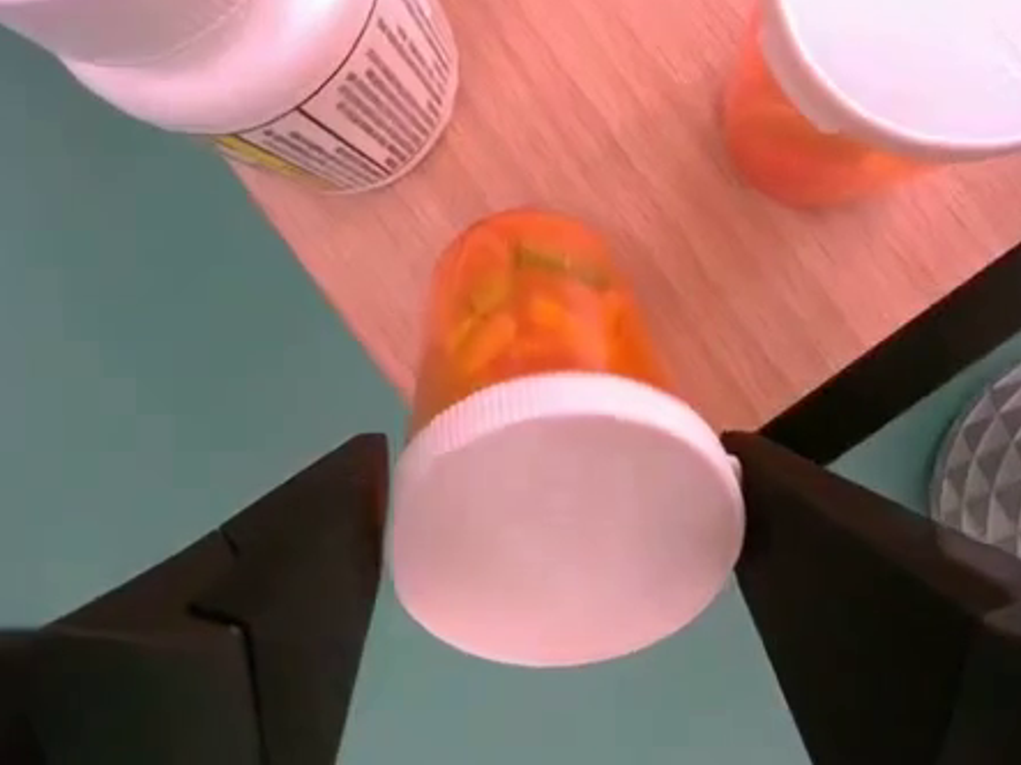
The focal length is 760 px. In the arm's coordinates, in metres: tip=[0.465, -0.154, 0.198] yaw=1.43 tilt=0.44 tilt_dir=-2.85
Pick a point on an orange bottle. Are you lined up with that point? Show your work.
Orange bottle: pixel (540, 339)
Where the gripper would land: (573, 477)
Gap right in the image ≈ -0.005 m
Gap up in the image ≈ 0.020 m
Image right, in the arm's axes = (cos(yaw), sin(yaw)) = (cos(1.43), sin(1.43)) = (0.140, 0.990)
Image up, in the arm's axes = (-sin(yaw), cos(yaw)) = (-0.990, 0.140)
Move = gap right × image right + gap up × image up = -0.005 × (0.140, 0.990) + 0.020 × (-0.990, 0.140) = (-0.021, -0.002) m
Target = tip + move = (0.465, -0.154) + (-0.021, -0.002) = (0.444, -0.156) m
Length of the move = √((-0.021)² + (-0.002)²) = 0.021 m
Lined up (within 0.02 m)? 0.021 ≥ 0.02, so no
